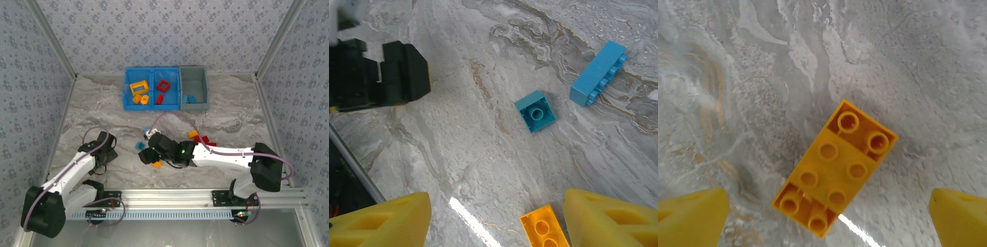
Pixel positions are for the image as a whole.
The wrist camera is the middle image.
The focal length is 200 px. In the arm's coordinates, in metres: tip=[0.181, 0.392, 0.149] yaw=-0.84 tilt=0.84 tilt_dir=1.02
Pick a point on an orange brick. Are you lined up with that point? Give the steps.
Orange brick: pixel (543, 232)
Spot straight below the gripper: (534, 198)
Offset right in the picture ~ 0.008 m
Offset up in the picture ~ -0.029 m
Picture right, in the arm's axes = (cos(yaw), sin(yaw)) = (cos(-0.84), sin(-0.84)) = (0.667, -0.745)
Picture up, in the arm's axes = (-sin(yaw), cos(yaw)) = (0.745, 0.667)
Move = offset right * picture right + offset up * picture up = 0.008 * (0.667, -0.745) + (-0.029) * (0.745, 0.667) = (-0.016, -0.025) m
New position = tip + move = (0.181, 0.392) + (-0.016, -0.025) = (0.165, 0.367) m
Length of the move = sqrt((-0.016)**2 + (-0.025)**2) = 0.030 m
Lined up (within 0.02 m)? 0.030 >= 0.02, so no
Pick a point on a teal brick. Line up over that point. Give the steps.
Teal brick: pixel (536, 110)
Spot straight below the gripper: (534, 198)
Offset right in the picture ~ 0.013 m
Offset up in the picture ~ 0.091 m
Picture right, in the arm's axes = (cos(yaw), sin(yaw)) = (cos(-0.84), sin(-0.84)) = (0.667, -0.745)
Picture up, in the arm's axes = (-sin(yaw), cos(yaw)) = (0.745, 0.667)
Move = offset right * picture right + offset up * picture up = 0.013 * (0.667, -0.745) + 0.091 * (0.745, 0.667) = (0.076, 0.051) m
New position = tip + move = (0.181, 0.392) + (0.076, 0.051) = (0.257, 0.443) m
Length of the move = sqrt(0.076**2 + 0.051**2) = 0.092 m
Lined up before moving (within 0.02 m)? 0.092 >= 0.02, so no
